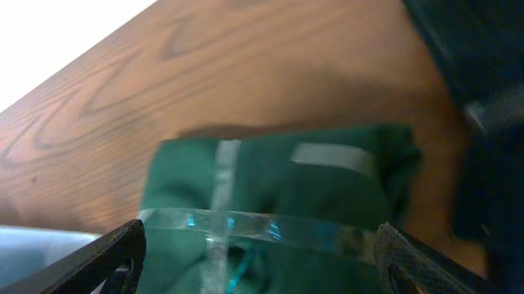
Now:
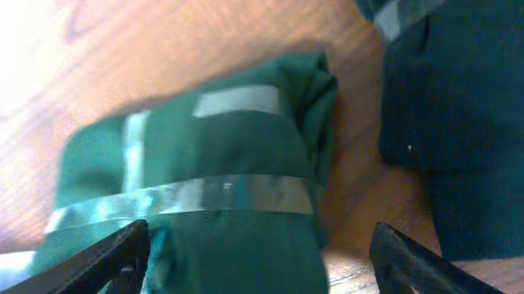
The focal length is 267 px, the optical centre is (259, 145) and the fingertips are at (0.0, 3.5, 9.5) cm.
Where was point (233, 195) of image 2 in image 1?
[322, 238]
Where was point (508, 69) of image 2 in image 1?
out of view
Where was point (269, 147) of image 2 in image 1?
[358, 203]
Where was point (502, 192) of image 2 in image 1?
out of view
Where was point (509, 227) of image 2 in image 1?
out of view
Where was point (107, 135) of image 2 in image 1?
[199, 153]
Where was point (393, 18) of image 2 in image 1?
[484, 114]
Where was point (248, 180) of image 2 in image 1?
[337, 227]
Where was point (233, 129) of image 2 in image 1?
[327, 180]
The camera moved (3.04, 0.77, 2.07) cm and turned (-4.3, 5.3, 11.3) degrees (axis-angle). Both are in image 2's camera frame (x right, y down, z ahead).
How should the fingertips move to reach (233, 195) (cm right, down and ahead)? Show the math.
Same point in image 1: (322, 238)
Lens distortion: small
Without the rotation = (322, 238) rotated by (4.3, -5.3, -11.3) degrees = (310, 204)
Shift in x = 310 - 233 = 77 px
Pixels from centre = 310 - 259 = 51 px
Depth = (focal length * move right - pixels from centre * move ahead) / shift = (267 * 3.04 - 51 * 2.07) / 77 = (811.68 - 105.57) / 77 = 706.11 / 77 = 9.2 cm
Right of the camera = (x - centre x) * depth / focal length = (233 - 259) * 9.2 / 267 = -0.9 cm
Down from the camera = (y - centre y) * depth / focal length = (195 - 145) * 9.2 / 267 = 1.7 cm
From the fingertips = (right, down, depth) - fingertips = (-0.9, 1.7, 9.2) - (0.0, 3.5, 9.5) = (-0.9, -1.8, -0.3) cm
Between the fingers? maybe
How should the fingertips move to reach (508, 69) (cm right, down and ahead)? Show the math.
Same point in image 1: out of view, so can't triangulate
Estimated depth ≈ 7.5 cm
Right of the camera = (x - centre x) * depth / focal length = (508 - 259) * 7.5 / 267 = 7.0 cm
Down from the camera = (y - centre y) * depth / focal length = (69 - 145) * 7.5 / 267 = -2.1 cm
From the fingertips = (right, down, depth) - fingertips = (7.0, -2.1, 7.5) - (0.0, 3.5, 9.5) = (7.0, -5.6, -2.0) cm
Between the fingers? no
